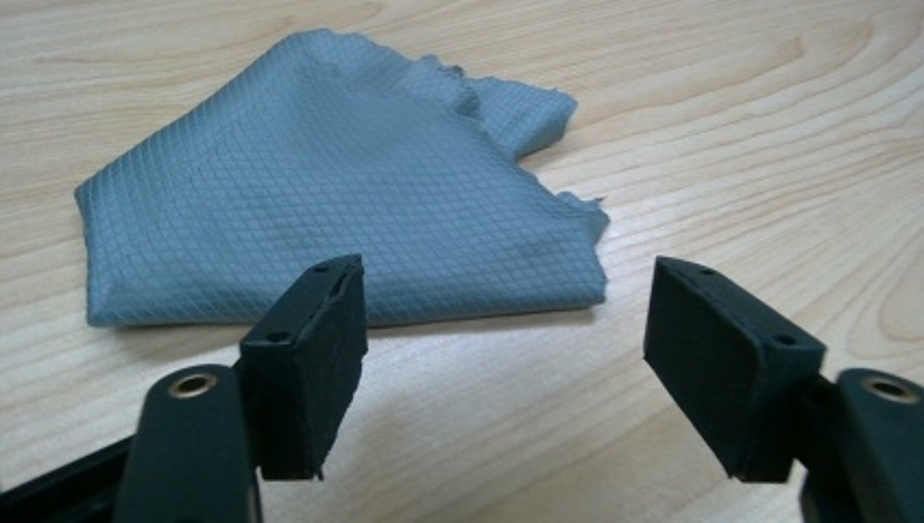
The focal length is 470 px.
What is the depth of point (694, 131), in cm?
18.8
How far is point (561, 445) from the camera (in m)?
0.117
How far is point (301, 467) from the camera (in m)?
0.069
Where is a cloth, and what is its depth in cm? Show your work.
Position in the image: (336, 197)
Edge pixels: (88, 178), (537, 178)
Size in pixels = 537 − 88 = 449 px
Actual size ≈ 13.4 cm
Depth = focal length × actual size / size in pixels = 470 × 13.4 / 449 = 14.0 cm
